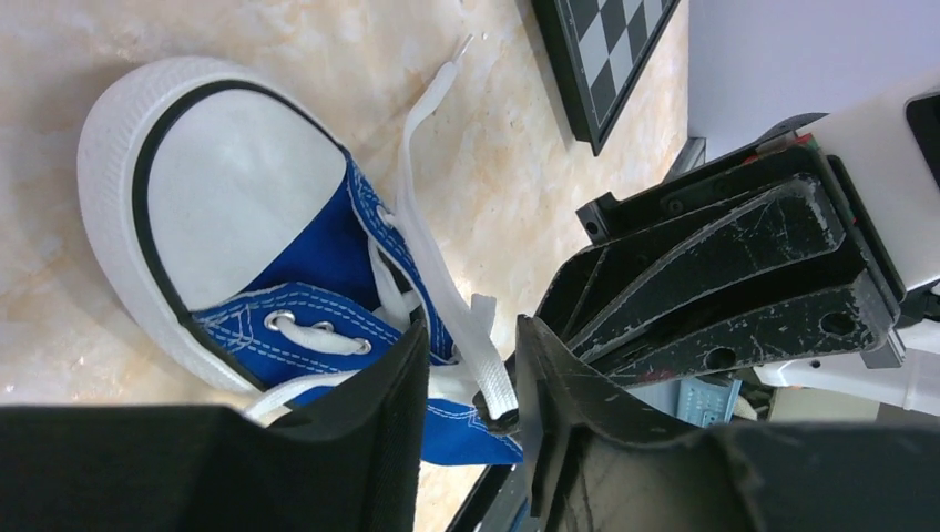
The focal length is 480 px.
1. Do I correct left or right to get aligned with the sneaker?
left
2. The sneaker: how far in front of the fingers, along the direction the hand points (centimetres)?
1.4 centimetres
